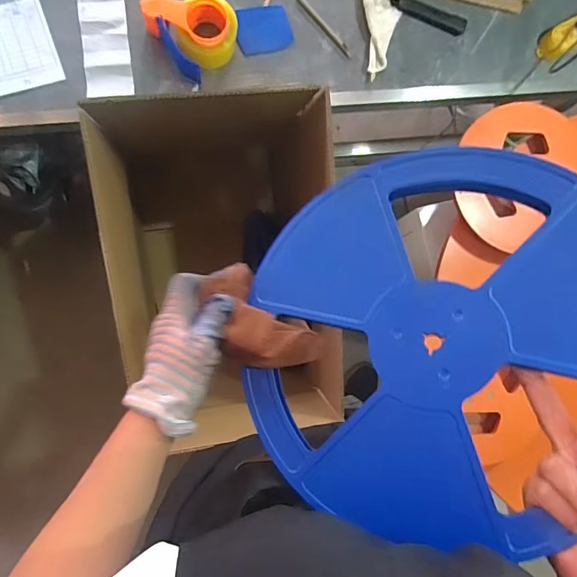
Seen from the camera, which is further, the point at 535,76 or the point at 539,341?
the point at 535,76

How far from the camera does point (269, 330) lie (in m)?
0.35

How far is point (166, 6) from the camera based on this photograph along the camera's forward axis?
31.04 inches

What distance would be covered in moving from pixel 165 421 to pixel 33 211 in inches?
39.31

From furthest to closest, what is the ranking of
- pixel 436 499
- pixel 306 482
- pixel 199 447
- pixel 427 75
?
pixel 427 75 → pixel 199 447 → pixel 306 482 → pixel 436 499

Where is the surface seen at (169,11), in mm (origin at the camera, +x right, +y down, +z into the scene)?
(-210, -479, 792)

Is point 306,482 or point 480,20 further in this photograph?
point 480,20

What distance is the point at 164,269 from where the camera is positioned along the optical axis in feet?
3.73

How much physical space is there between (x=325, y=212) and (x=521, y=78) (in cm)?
75.8

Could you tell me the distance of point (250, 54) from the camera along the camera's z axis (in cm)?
86.6

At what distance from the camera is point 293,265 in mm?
406

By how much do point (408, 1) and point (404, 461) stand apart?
0.91 meters

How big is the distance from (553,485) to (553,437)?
4.4 centimetres

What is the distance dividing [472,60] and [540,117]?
0.626 ft

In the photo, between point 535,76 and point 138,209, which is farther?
point 138,209

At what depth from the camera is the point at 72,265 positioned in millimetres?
1176

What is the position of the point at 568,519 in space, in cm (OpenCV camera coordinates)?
(18.4, 15.3, 28.5)

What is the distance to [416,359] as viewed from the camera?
13.61 inches

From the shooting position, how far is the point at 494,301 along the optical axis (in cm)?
33.9

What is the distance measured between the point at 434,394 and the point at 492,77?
828mm

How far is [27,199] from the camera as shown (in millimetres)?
1072

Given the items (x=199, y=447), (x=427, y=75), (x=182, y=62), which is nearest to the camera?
(x=199, y=447)

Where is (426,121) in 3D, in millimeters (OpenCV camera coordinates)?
(380, -457, 1279)
